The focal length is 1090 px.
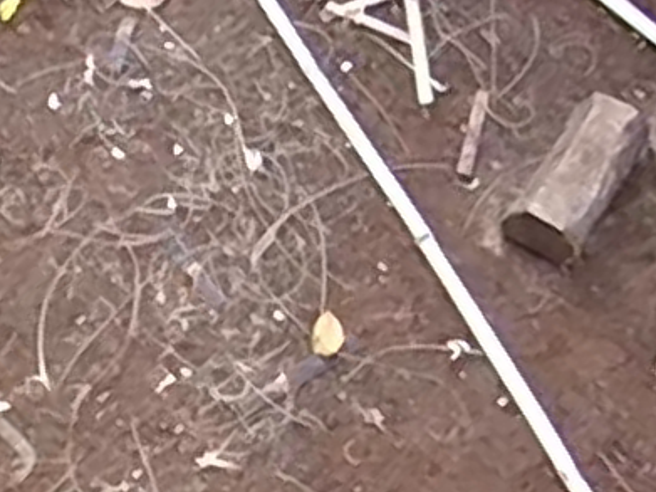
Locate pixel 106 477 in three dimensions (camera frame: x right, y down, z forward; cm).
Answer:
(-33.1, 34.6, 162.8)

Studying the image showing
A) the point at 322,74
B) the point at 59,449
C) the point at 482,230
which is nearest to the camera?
the point at 59,449

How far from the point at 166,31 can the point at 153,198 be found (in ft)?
1.353

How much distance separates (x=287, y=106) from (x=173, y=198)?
28.4cm

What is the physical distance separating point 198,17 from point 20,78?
0.364 m

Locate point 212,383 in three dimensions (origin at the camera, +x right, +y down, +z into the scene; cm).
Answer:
(-18.0, 21.3, 169.5)

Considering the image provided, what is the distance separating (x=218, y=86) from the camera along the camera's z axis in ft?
6.650

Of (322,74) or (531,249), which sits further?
(322,74)

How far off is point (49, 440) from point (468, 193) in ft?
2.630

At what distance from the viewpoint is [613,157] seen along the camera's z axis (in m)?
1.782

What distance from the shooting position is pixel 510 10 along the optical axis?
6.873 ft

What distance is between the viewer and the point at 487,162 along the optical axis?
191.3 centimetres

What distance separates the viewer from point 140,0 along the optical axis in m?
2.164

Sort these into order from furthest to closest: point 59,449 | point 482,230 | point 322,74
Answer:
point 322,74 → point 482,230 → point 59,449

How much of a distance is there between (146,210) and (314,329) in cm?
37.3

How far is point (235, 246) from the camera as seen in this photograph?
1.828 metres

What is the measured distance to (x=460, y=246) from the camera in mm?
1825

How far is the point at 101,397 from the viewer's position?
1.691 meters

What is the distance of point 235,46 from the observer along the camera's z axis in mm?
2096

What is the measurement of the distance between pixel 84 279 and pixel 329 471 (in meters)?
0.528

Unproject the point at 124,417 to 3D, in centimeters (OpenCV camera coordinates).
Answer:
(-31.2, 26.2, 167.2)

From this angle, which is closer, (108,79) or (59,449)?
(59,449)

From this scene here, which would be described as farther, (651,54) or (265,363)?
(651,54)
